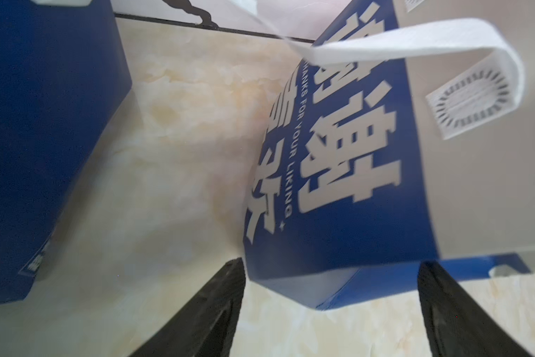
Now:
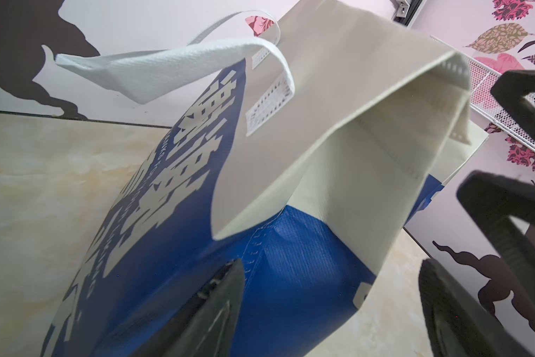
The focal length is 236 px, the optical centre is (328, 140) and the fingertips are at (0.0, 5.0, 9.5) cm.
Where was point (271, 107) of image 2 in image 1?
[473, 108]
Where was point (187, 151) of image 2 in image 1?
[345, 108]
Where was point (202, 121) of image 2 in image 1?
[347, 68]
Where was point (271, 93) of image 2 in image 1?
[469, 84]
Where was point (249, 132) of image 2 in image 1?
[446, 135]
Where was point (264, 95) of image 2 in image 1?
[454, 81]
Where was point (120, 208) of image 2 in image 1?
[283, 140]
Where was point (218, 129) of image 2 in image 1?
[382, 97]
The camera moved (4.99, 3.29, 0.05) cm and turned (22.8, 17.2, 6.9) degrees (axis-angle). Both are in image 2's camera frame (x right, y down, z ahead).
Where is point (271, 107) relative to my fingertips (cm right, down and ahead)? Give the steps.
In image 1: (473, 108)
Lens distortion: small
With the camera's turn undone = (473, 108) rotated by (-22.8, -17.2, -6.9) degrees = (390, 191)
Disparity in x = 390 - 271 = 119 px
Pixels from centre = 390 - 328 = 62 px
Depth = (focal length · move right - pixels from centre · move ahead) / disparity = (236 · 4.99 - 62 · 0.05) / 119 = (1177.64 - 3.1) / 119 = 1174.54 / 119 = 9.9 cm
Right of the camera = (x - centre x) · depth / focal length = (271 - 328) · 9.9 / 236 = -2.4 cm
Down from the camera = (y - centre y) · depth / focal length = (107 - 140) · 9.9 / 236 = -1.4 cm
Offset = (right, down, depth) - fingertips = (-2.4, -1.4, 9.9) - (0.0, 5.0, 9.5) = (-2.4, -6.4, 0.4) cm
Between the fingers? no
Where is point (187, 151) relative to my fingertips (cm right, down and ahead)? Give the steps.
In image 1: (345, 108)
Lens distortion: small
With the camera's turn undone = (345, 108) rotated by (-22.8, -17.2, -6.9) degrees = (274, 207)
Disparity in x = 274 - 187 = 87 px
Pixels from centre = 274 - 328 = -54 px
Depth = (focal length · move right - pixels from centre · move ahead) / disparity = (236 · 4.99 - (-54) · 0.05) / 87 = (1177.64 - (-2.7)) / 87 = 1180.34 / 87 = 13.6 cm
Right of the camera = (x - centre x) · depth / focal length = (187 - 328) · 13.6 / 236 = -8.1 cm
Down from the camera = (y - centre y) · depth / focal length = (151 - 140) · 13.6 / 236 = 0.6 cm
Offset = (right, down, depth) - fingertips = (-8.1, 0.6, 13.6) - (0.0, 5.0, 9.5) = (-8.1, -4.4, 4.1) cm
Between the fingers? no
